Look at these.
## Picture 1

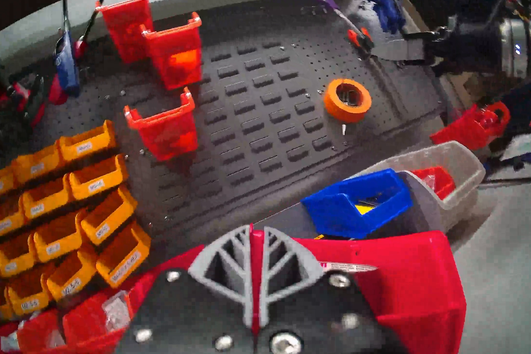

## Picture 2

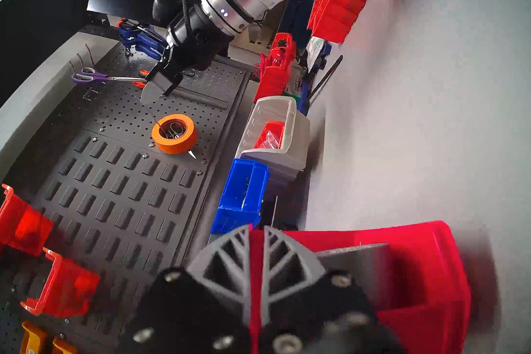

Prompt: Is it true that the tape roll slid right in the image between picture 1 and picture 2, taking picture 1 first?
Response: no

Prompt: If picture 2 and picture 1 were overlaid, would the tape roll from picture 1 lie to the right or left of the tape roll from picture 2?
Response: right

